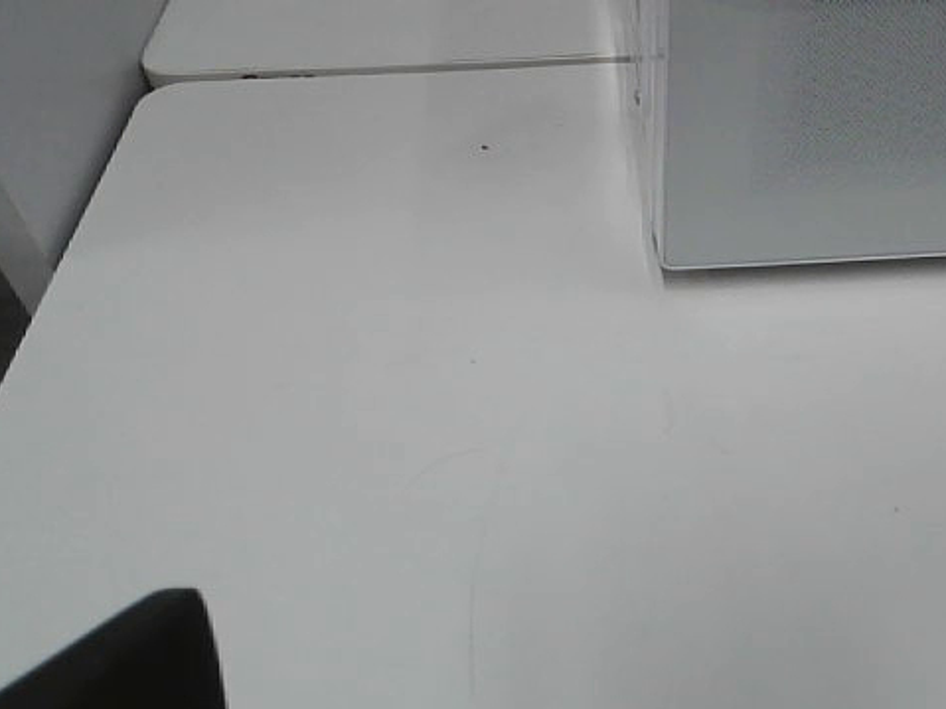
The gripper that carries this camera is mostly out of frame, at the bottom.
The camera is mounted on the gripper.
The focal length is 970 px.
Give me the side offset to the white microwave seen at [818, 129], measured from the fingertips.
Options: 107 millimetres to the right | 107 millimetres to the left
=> 107 millimetres to the right
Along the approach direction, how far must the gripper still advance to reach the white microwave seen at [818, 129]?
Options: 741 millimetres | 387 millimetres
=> 387 millimetres
